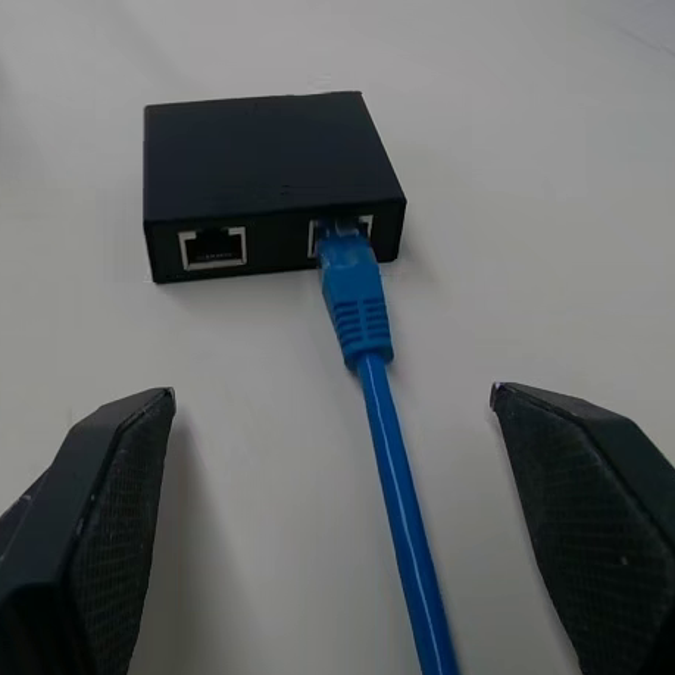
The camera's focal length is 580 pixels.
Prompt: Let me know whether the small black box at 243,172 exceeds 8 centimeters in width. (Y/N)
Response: N.

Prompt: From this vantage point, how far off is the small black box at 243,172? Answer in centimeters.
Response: 13.8 centimeters from the camera.

